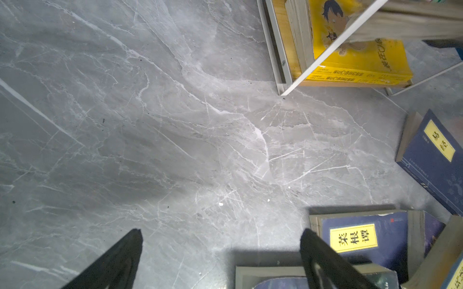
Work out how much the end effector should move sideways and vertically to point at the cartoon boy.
18.5 cm right and 14.1 cm up

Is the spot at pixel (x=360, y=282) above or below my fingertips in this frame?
below

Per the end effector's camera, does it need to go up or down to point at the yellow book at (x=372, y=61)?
up

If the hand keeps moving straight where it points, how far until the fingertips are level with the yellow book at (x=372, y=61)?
22.4 cm

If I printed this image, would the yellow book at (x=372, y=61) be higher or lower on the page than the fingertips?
higher

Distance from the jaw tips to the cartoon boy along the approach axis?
24.8 cm

